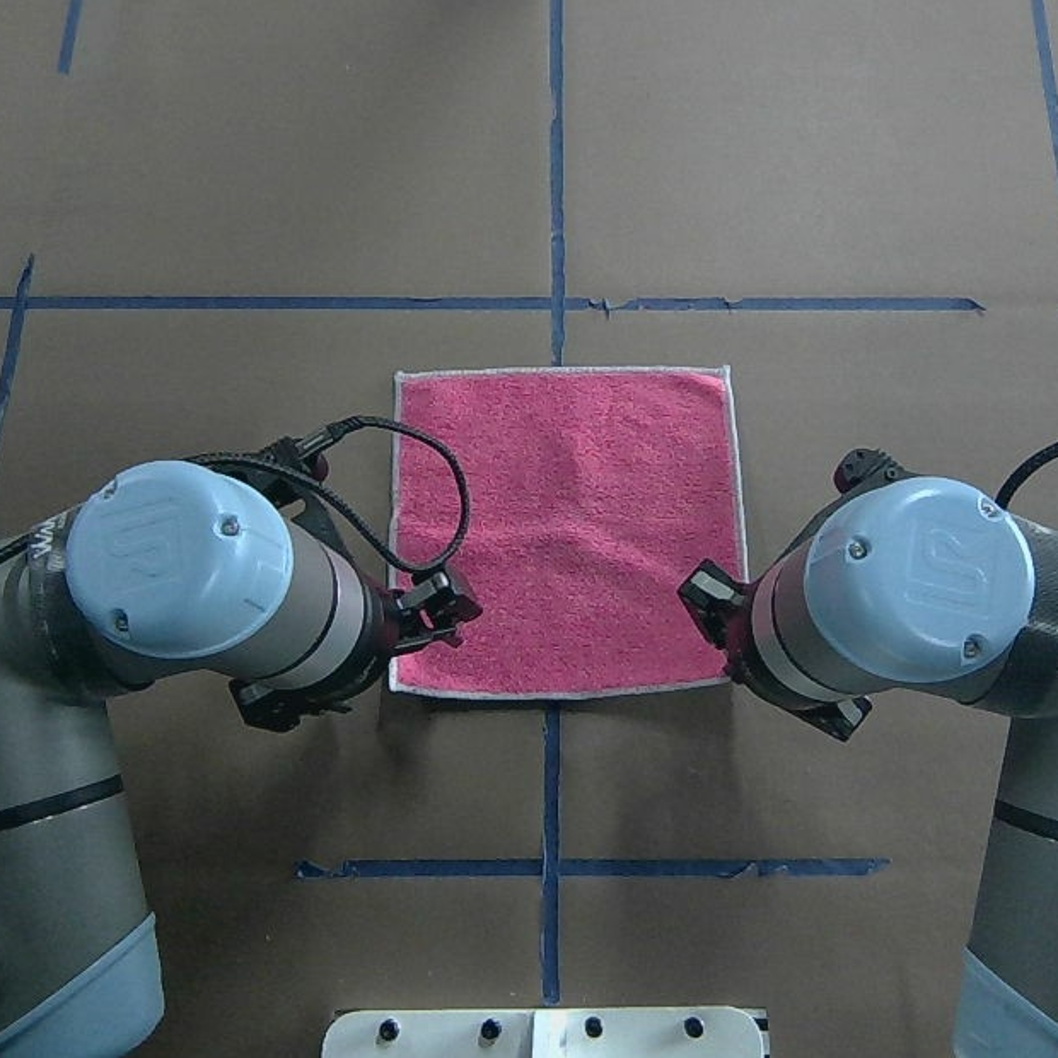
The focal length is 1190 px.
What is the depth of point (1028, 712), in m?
0.483
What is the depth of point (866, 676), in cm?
49.3
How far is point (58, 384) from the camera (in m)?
0.868
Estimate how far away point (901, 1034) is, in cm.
72.4
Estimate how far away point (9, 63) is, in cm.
97.2
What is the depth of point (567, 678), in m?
0.797
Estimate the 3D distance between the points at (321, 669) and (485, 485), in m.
0.277
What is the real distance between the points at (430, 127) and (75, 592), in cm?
58.3
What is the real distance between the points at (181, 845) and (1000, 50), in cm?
86.5
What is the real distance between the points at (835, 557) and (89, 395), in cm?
61.5
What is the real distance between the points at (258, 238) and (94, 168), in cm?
14.4
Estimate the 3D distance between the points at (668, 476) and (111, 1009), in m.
0.489
